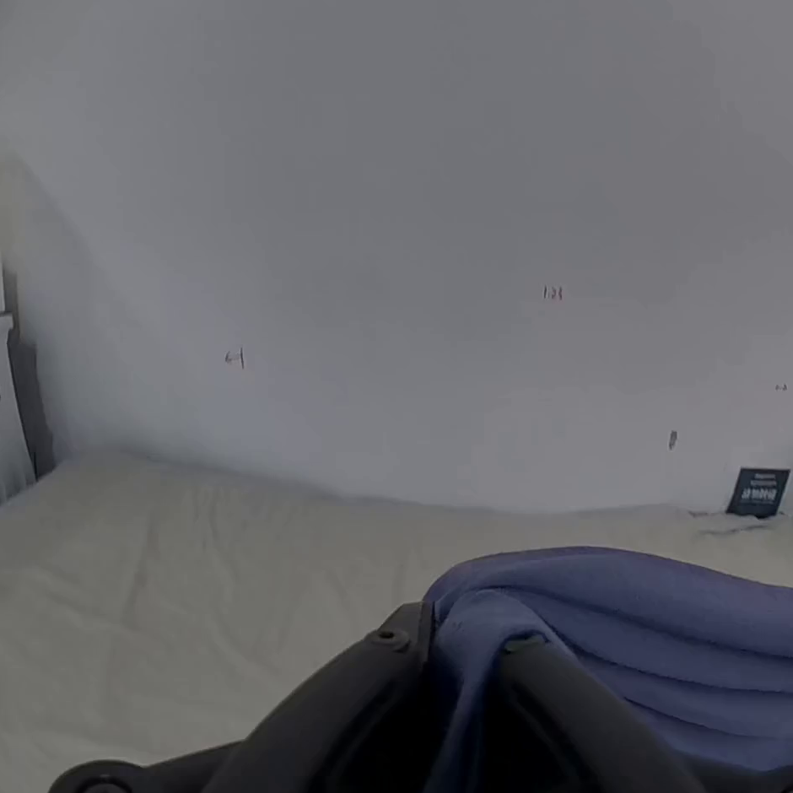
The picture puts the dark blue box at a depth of 108.7 cm.
